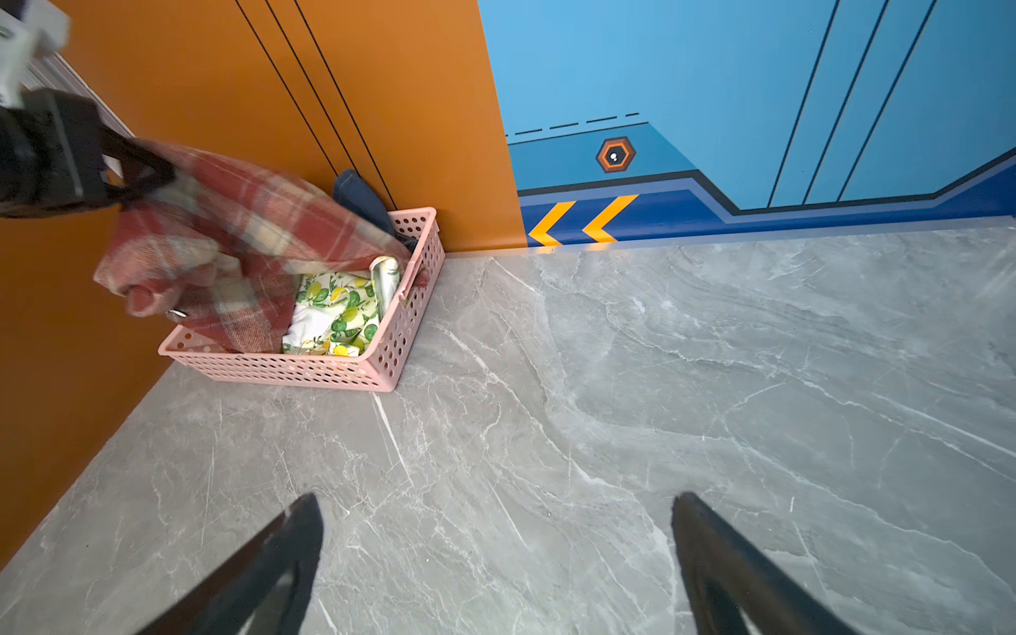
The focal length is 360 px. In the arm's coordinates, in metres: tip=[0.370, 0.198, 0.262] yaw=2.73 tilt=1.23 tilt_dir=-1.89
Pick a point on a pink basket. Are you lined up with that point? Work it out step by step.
Pink basket: at (372, 371)
Where the gripper would land, going straight down: (575, 607)
Error right in the picture ≈ -0.189 m
Error up in the picture ≈ 0.196 m
Picture right, in the arm's axes = (cos(yaw), sin(yaw)) = (cos(2.73), sin(2.73)) = (-0.916, 0.400)
Picture up, in the arm's axes = (-sin(yaw), cos(yaw)) = (-0.400, -0.916)
Move = error right × picture right + error up × picture up = -0.189 × (-0.916, 0.400) + 0.196 × (-0.400, -0.916) = (0.095, -0.255) m
Goal = tip + move = (0.370, 0.198) + (0.095, -0.255) = (0.465, -0.057) m
Distance to move = √(0.095² + (-0.255)²) = 0.272 m
Lined up (within 0.02 m)? 0.272 ≥ 0.02, so no
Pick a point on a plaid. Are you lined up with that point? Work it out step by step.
Plaid: at (213, 250)
Where the gripper would land, going straight down: (575, 607)
Error right in the picture ≈ -0.279 m
Error up in the picture ≈ 0.239 m
Picture right, in the arm's axes = (cos(yaw), sin(yaw)) = (cos(2.73), sin(2.73)) = (-0.916, 0.400)
Picture up, in the arm's axes = (-sin(yaw), cos(yaw)) = (-0.400, -0.916)
Move = error right × picture right + error up × picture up = -0.279 × (-0.916, 0.400) + 0.239 × (-0.400, -0.916) = (0.160, -0.331) m
Goal = tip + move = (0.370, 0.198) + (0.160, -0.331) = (0.530, -0.133) m
Distance to move = √(0.160² + (-0.331)²) = 0.368 m
Lined up (within 0.02 m)? 0.368 ≥ 0.02, so no
